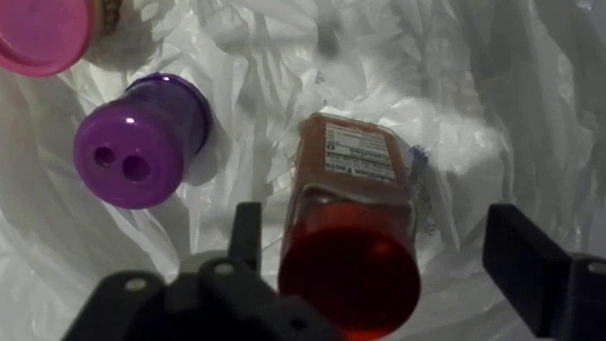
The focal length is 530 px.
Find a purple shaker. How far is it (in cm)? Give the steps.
Pixel: (141, 136)
Edges: (97, 109), (187, 168)
Size in pixels = √((187 − 97)² + (168 − 109)²) = 108 px
True size ≈ 4.1 cm
Depth = focal length × true size ÷ size in pixels = 530 × 4.1 ÷ 108 = 20.1 cm
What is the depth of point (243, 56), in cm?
24.1
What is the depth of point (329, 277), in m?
0.160
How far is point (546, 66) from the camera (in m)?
0.211
